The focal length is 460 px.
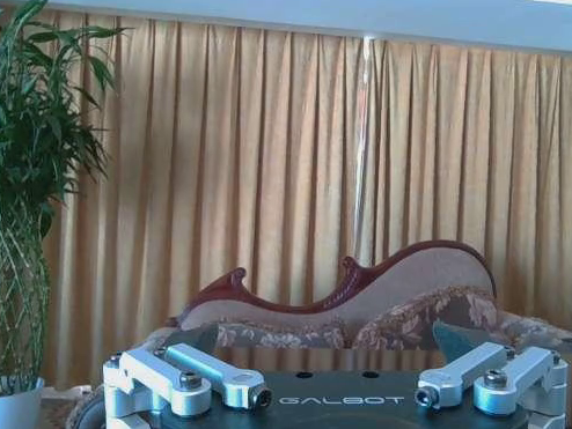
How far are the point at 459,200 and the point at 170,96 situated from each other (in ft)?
6.509

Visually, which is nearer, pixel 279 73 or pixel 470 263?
pixel 470 263

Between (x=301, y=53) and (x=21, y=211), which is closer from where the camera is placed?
(x=21, y=211)

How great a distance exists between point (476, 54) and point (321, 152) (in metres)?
1.266

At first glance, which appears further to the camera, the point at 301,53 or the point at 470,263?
the point at 301,53

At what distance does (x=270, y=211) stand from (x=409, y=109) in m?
1.143

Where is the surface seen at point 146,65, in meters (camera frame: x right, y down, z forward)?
(-0.853, -0.915, 2.852)

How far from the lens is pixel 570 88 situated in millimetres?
3095

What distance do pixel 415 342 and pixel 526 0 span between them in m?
1.736

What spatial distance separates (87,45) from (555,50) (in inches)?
119.92

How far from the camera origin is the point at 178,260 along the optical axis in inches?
112.38

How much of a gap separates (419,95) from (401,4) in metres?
0.807

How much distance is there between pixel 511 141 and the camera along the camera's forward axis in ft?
9.980

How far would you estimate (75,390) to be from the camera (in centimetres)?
278.2

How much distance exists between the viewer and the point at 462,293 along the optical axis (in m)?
2.130

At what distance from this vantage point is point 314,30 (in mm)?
2893

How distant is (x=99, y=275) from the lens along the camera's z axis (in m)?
2.780

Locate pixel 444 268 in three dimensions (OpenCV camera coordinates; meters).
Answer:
(0.824, 0.284, 2.340)

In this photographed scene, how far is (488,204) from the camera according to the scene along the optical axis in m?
3.027

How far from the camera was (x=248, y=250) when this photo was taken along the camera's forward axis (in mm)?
2869

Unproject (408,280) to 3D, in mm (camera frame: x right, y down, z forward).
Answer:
(632, 342, 2330)
